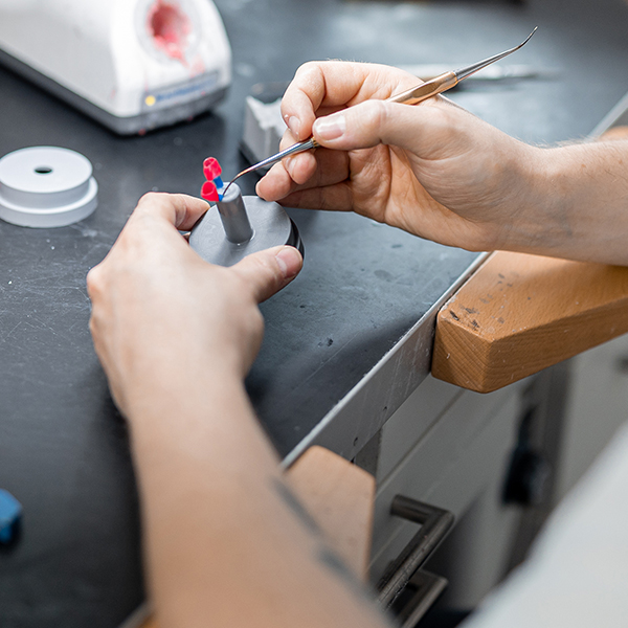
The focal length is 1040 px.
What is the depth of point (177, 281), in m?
0.41
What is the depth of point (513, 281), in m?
0.52
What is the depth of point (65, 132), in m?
0.60
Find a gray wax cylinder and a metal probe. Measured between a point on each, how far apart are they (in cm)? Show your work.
Gray wax cylinder: at (234, 216), depth: about 46.5 cm
Metal probe: at (405, 98), depth: about 49.1 cm
Difference across the image: about 9.8 cm
Depth difference = 49.1 - 46.5 = 2.6 cm
Straight-line distance = sqrt(difference across the image^2 + depth difference^2) = sqrt(9.8^2 + 2.6^2) = 10.1 cm
